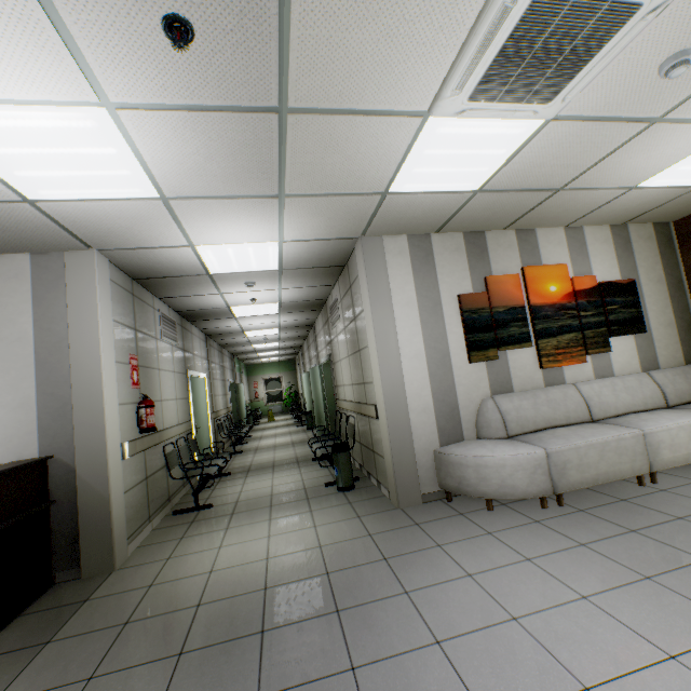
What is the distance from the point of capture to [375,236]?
4.36 metres

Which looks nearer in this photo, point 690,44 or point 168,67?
point 168,67

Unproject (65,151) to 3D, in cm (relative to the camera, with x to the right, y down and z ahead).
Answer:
(-186, -129, 230)

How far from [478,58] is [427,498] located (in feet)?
13.2

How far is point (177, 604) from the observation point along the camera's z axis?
2.69 m

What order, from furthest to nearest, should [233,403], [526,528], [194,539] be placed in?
[233,403] > [194,539] > [526,528]

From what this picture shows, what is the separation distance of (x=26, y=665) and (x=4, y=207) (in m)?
3.31

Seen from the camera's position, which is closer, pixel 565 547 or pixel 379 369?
pixel 565 547

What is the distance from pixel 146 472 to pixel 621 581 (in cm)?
490

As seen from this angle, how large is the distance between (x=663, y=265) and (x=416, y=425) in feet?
15.2

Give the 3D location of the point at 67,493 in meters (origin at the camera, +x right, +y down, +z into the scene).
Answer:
(-2.75, 1.47, 3.42)

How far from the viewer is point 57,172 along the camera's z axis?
8.13 feet

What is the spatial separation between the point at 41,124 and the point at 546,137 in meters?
3.58

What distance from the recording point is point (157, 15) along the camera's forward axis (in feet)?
5.15

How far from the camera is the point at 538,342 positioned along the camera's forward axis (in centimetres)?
457

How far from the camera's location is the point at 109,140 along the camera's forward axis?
2.26m

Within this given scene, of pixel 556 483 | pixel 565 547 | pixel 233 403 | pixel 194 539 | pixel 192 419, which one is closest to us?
pixel 565 547

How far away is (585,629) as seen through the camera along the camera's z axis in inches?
75.5

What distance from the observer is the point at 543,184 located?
3605mm

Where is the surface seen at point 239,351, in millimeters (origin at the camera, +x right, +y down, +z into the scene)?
(-4321, 241, 14039)

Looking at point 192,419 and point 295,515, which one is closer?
point 295,515

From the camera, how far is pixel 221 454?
6.66 metres

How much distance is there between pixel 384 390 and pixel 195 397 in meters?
5.05
